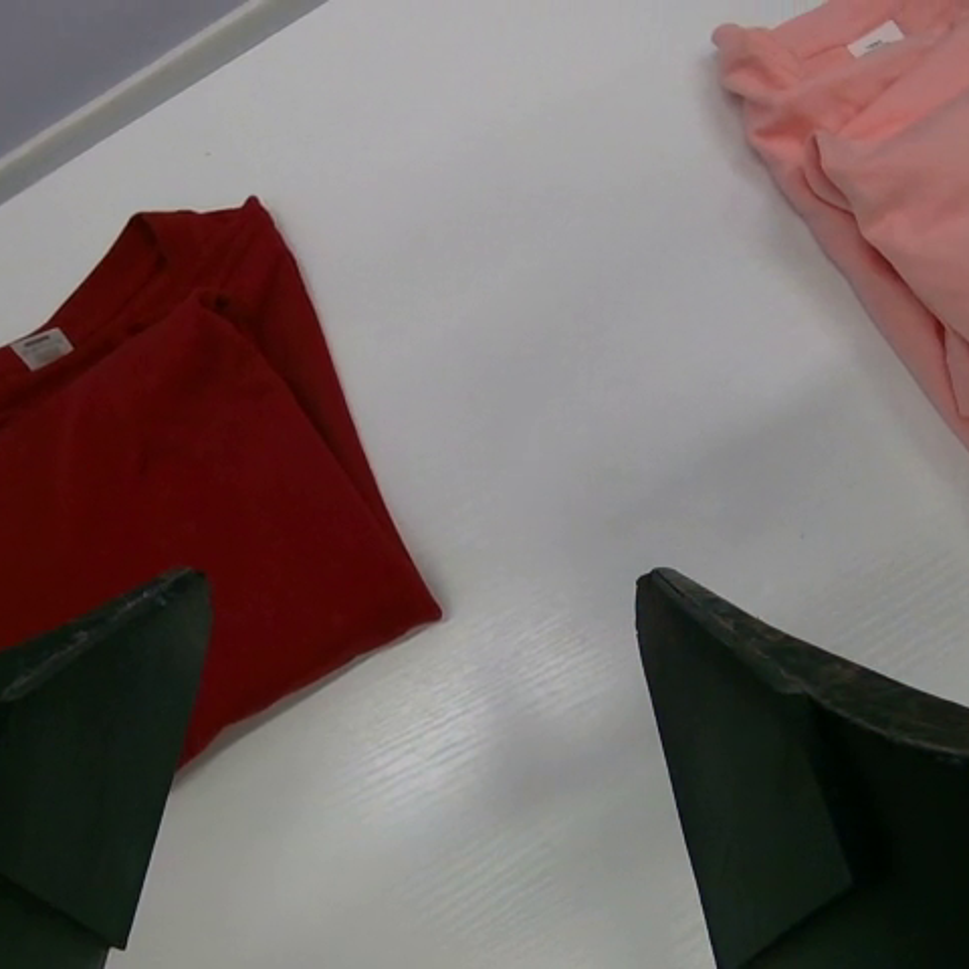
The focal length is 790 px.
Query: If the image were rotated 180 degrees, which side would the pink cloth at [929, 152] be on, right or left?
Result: left
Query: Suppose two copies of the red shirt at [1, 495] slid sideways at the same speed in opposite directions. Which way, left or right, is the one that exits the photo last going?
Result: right
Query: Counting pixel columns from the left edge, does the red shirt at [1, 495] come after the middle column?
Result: no
